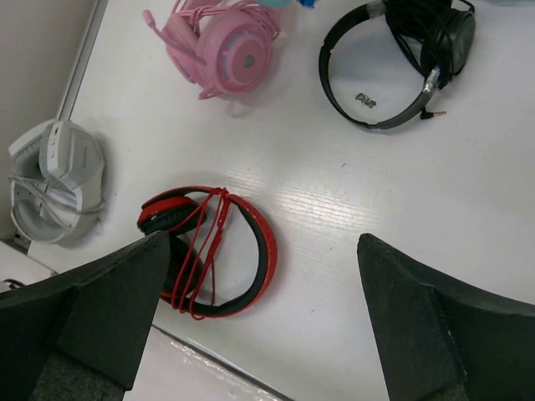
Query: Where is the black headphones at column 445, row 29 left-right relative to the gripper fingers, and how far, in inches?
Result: right: 7.0 in
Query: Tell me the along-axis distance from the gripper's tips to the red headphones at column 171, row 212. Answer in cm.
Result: 16.9 cm
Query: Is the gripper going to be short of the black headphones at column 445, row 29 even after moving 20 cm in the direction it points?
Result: yes
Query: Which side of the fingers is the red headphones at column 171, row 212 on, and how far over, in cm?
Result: left: 12.5 cm
